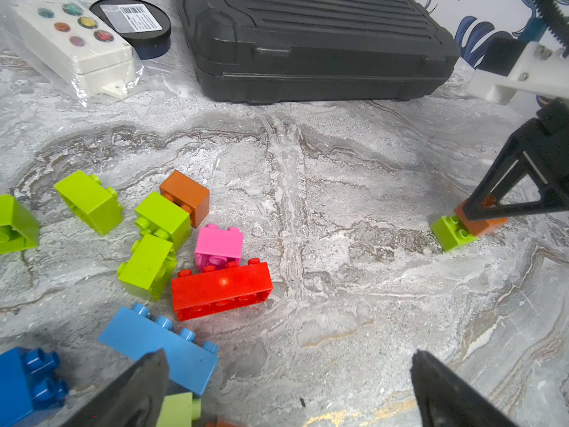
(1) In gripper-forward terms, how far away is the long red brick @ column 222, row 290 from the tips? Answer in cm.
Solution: That'd be 7.0cm.
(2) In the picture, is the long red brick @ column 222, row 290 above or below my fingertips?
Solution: The long red brick @ column 222, row 290 appears above the fingertips in the picture.
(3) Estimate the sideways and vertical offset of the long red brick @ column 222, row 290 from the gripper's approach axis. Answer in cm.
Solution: Go 4.3cm left and 2.7cm down.
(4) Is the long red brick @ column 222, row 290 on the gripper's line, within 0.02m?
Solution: nope
